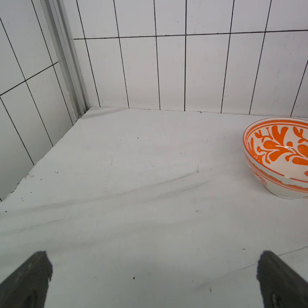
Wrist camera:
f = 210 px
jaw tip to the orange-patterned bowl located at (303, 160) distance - 0.270 m.
